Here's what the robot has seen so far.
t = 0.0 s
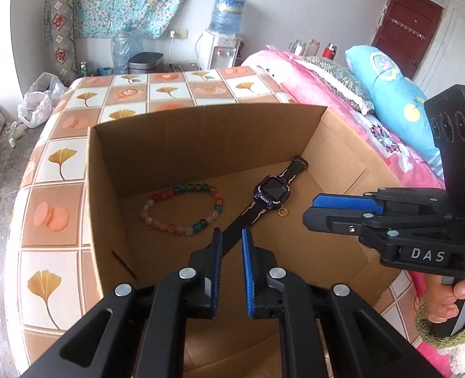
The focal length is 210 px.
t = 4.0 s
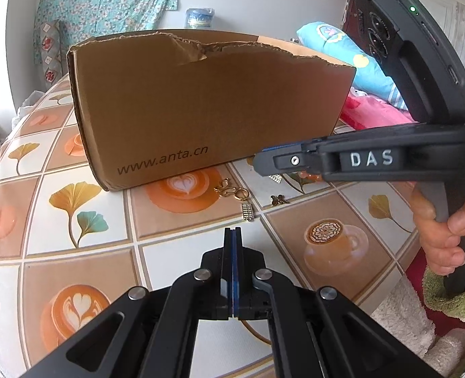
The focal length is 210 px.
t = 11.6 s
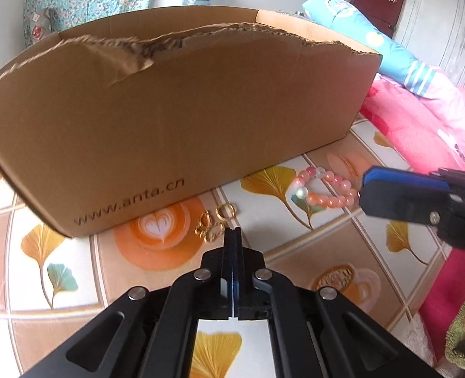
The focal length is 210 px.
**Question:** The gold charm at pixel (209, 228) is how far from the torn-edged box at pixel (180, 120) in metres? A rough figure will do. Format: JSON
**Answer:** {"estimate_m": 0.07}

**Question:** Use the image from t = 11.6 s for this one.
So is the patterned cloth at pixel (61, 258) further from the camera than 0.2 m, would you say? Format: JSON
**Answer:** {"estimate": false}

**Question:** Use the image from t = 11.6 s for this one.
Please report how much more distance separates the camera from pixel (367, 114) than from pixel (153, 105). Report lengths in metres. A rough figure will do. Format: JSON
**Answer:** {"estimate_m": 0.19}

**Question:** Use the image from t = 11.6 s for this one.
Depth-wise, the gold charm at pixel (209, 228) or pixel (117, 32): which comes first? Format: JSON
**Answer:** {"estimate": "gold charm at pixel (209, 228)"}

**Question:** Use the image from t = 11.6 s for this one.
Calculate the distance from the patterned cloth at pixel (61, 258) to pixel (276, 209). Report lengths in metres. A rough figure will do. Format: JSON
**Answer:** {"estimate_m": 0.16}

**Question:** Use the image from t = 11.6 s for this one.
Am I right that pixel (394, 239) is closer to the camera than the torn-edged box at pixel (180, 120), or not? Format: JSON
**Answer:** {"estimate": false}

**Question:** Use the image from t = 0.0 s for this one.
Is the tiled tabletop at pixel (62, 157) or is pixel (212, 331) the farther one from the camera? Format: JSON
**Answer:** {"estimate": "tiled tabletop at pixel (62, 157)"}

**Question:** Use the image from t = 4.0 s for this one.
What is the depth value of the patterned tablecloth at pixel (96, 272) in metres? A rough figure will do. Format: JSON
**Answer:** {"estimate_m": 0.10}

